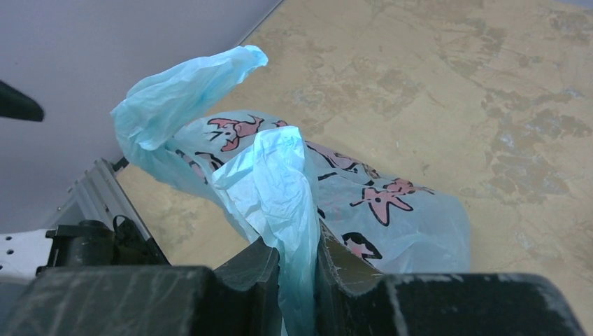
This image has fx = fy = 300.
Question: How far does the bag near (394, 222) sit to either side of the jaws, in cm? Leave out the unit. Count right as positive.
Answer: 8

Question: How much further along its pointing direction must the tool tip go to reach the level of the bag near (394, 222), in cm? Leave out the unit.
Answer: 6

